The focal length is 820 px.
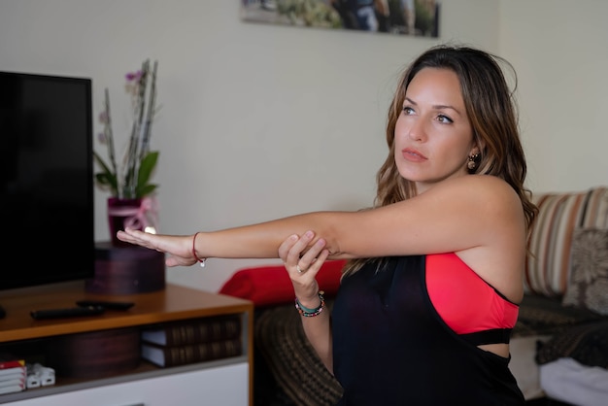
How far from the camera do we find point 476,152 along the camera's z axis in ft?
5.08

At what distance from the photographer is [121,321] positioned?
2.30m

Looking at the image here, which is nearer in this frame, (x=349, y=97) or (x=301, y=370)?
(x=301, y=370)

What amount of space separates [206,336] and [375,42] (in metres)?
1.73

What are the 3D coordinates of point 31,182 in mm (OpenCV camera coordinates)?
(-796, -61, 2383)

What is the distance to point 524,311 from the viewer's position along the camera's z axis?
123 inches

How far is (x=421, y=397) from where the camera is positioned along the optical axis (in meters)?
1.42

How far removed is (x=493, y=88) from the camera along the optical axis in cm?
150

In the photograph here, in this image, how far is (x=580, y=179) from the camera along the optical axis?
12.4ft

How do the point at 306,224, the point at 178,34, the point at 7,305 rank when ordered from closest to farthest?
the point at 306,224, the point at 7,305, the point at 178,34

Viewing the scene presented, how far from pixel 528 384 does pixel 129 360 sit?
1409 mm

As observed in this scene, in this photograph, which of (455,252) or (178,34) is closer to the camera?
(455,252)

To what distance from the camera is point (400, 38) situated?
147 inches

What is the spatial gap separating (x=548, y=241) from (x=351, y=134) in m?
0.96

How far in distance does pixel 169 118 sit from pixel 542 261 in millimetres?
1661

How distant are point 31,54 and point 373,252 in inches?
71.7

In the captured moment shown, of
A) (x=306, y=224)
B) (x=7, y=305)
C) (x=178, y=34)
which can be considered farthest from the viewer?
(x=178, y=34)

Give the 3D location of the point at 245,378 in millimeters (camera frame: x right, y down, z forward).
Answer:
(-184, 548, 2547)

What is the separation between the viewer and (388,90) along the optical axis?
3686 millimetres

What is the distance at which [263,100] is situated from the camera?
3.33m

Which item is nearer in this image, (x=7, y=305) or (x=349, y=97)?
(x=7, y=305)

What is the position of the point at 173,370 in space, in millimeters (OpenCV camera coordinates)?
(-385, 494, 2406)

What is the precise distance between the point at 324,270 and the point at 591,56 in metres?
1.65
